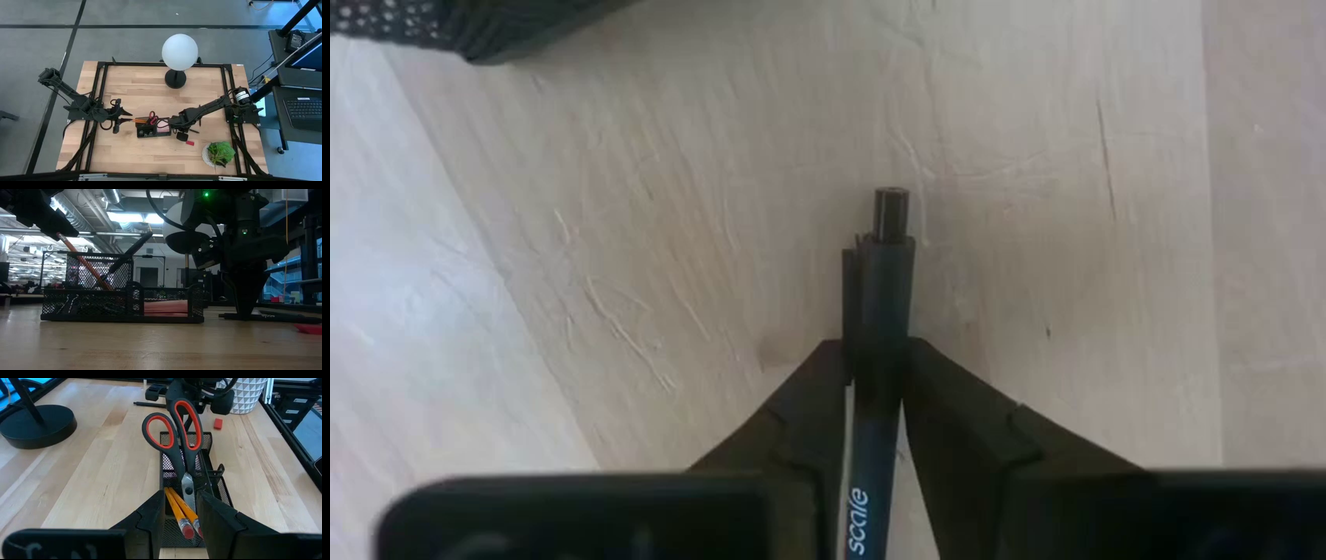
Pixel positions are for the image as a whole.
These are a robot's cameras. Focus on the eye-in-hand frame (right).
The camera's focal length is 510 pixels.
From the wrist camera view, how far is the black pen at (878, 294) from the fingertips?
0.029 metres

